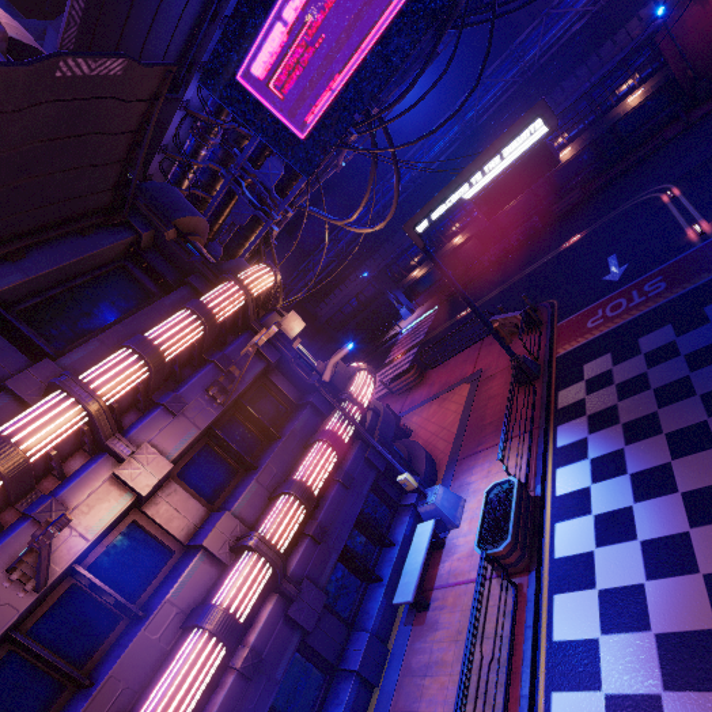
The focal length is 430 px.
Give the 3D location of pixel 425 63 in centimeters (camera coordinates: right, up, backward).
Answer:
(214, 871, -1340)

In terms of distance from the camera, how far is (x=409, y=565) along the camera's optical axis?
11.2 m

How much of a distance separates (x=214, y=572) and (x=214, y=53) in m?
14.6

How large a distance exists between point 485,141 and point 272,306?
26.5 m

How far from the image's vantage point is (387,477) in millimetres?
14017

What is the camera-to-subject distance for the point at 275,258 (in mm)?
19886

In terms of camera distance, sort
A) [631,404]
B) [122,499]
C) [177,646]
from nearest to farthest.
[177,646]
[122,499]
[631,404]

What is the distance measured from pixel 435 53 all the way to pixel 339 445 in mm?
12890

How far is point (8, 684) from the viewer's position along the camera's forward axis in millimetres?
6933

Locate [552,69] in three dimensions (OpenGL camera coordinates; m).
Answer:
(13.82, 19.91, -30.80)

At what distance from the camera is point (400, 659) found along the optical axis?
9940 mm

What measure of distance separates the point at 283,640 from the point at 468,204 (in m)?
35.0

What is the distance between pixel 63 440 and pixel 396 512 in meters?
9.39

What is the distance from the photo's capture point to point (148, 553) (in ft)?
29.6

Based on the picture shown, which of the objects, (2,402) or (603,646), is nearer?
(603,646)

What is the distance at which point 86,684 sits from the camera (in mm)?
7048

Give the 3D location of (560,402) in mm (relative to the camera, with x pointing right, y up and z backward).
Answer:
(6634, -1541, -13624)

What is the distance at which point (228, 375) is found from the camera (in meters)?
11.6

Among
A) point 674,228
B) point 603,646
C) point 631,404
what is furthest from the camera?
point 674,228

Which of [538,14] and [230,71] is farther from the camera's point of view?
[538,14]

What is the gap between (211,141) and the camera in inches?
671

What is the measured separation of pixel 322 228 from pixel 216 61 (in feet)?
106

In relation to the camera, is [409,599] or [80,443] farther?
[409,599]
